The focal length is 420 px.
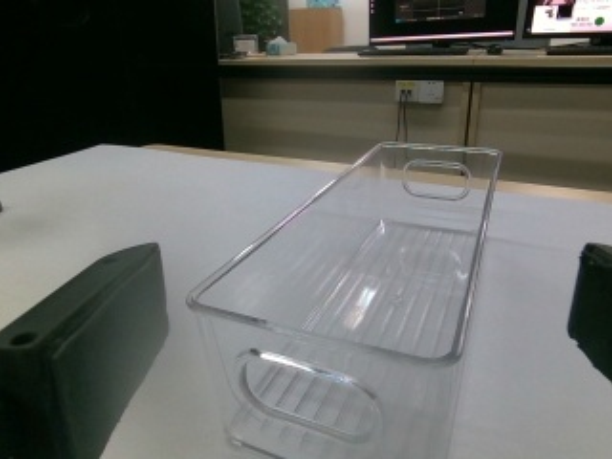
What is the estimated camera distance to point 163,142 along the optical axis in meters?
1.639

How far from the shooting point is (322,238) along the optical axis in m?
0.263

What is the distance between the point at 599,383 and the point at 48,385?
235 millimetres

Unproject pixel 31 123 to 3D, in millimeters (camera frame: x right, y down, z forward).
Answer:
(-894, -347, 1398)

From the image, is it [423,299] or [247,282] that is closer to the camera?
[247,282]

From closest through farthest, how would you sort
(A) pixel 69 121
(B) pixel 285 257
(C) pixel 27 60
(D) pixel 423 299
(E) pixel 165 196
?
(B) pixel 285 257 < (D) pixel 423 299 < (E) pixel 165 196 < (C) pixel 27 60 < (A) pixel 69 121

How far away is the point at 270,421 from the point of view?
0.186 metres

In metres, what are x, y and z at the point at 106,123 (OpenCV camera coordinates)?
(-0.771, -0.411, 1.646)

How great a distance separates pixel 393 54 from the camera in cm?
158.8

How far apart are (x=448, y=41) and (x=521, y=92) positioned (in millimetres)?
489

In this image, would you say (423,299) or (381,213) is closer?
(423,299)

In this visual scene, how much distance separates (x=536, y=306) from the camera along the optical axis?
0.835 ft

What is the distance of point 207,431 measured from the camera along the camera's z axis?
192 mm

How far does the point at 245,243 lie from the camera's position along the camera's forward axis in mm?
361

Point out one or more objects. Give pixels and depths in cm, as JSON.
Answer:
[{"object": "bin", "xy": [354, 308], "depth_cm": 26.7}]

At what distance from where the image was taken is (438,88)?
142.5 centimetres

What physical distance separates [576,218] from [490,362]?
22.5 cm

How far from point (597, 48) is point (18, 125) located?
1913 mm
